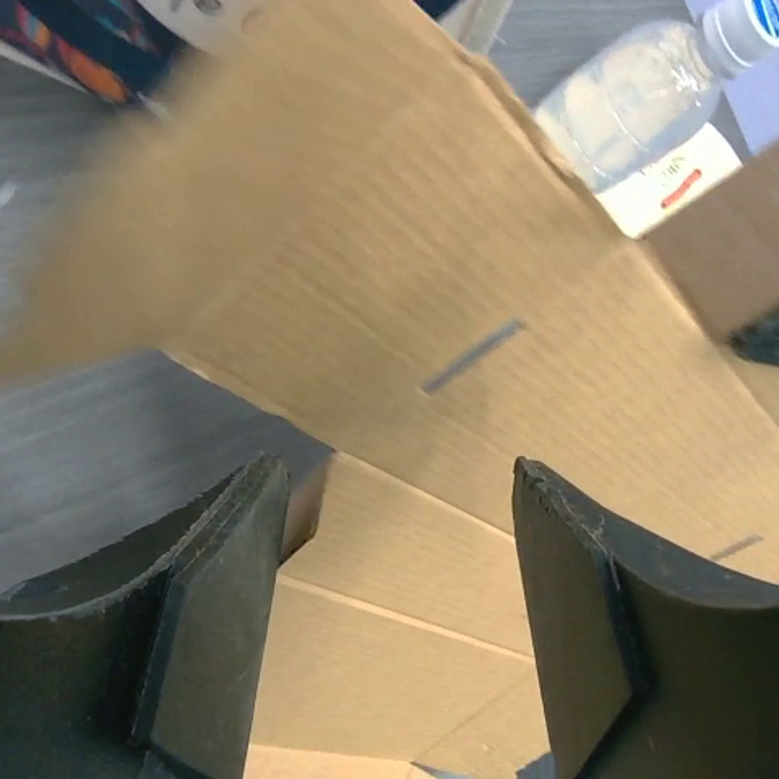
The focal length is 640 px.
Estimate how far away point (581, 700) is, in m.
0.09
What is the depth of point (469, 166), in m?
0.11
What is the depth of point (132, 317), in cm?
12.8
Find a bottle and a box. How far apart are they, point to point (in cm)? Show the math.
Bottle: pixel (628, 106), depth ≈ 30.8 cm
Box: pixel (390, 275), depth ≈ 12.0 cm
Offset across the image ≈ 16.1 cm
Depth offset = 30.8 - 12.0 = 18.8 cm
Distance = √(offset across the image² + depth offset²) = √(16.1² + 18.8²) = 24.8 cm
